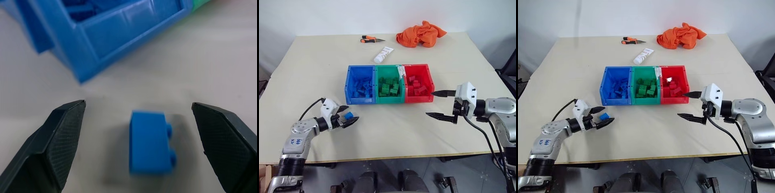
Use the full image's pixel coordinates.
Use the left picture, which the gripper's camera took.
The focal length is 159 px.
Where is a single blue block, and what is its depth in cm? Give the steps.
Pixel: (149, 142)
Opposite edges: (152, 112), (152, 174)
Size in the image = 174 - 112 = 62 px
Physical size ~ 3.3 cm
Depth = focal length * physical size / size in the image = 159 * 3.3 / 62 = 8.5 cm
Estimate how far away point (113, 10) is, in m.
0.089
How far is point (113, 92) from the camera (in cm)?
11.9
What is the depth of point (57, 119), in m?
0.069
